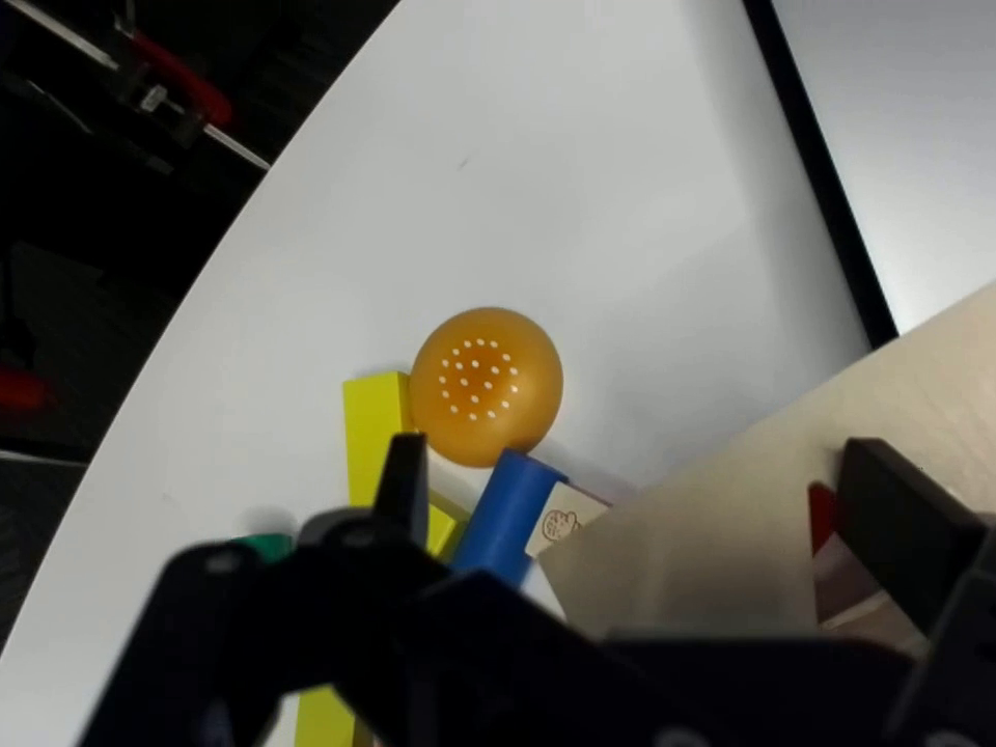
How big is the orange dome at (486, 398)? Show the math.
Real span: about 6.9 cm
Edge pixels: (486, 308), (486, 466)
Span in the image = 466 - 308 = 158 px
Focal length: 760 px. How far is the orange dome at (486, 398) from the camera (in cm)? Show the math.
Distance = focal length * real span / span in the image = 760 * 6.9 / 158 = 33.2 cm
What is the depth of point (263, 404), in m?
0.375
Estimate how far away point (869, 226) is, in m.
0.255
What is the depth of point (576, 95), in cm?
34.2
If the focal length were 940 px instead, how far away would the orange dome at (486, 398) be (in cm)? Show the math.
Distance = focal length * real span / span in the image = 940 * 6.9 / 158 = 41.1 cm
